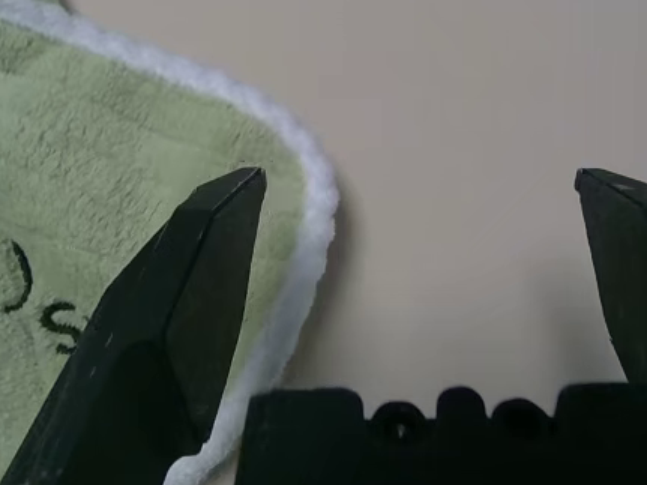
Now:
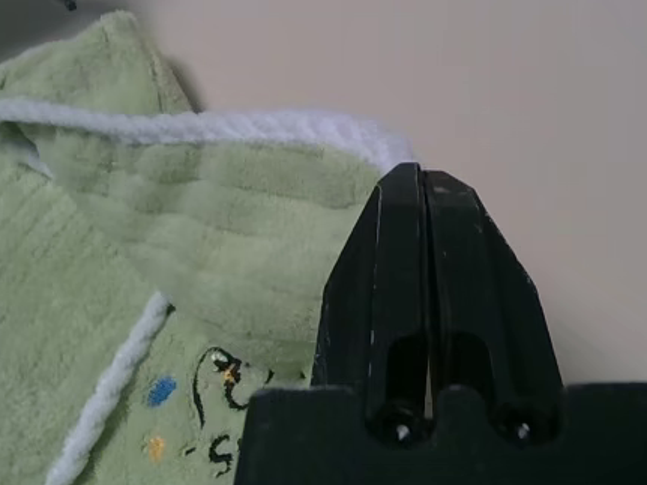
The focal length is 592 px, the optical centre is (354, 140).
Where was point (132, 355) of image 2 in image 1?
out of view
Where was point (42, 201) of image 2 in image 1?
out of view
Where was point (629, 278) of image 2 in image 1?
[501, 122]
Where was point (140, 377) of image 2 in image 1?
out of view
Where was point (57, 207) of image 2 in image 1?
out of view
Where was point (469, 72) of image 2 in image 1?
out of view
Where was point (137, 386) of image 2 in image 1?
out of view
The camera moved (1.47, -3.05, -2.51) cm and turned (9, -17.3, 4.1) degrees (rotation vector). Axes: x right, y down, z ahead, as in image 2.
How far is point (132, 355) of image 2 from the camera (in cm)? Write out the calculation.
Same point in image 1: out of view, so can't triangulate
Estimated depth ≈ 20.6 cm
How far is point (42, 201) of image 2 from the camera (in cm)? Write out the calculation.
Same point in image 1: out of view, so can't triangulate
Estimated depth ≈ 23.3 cm
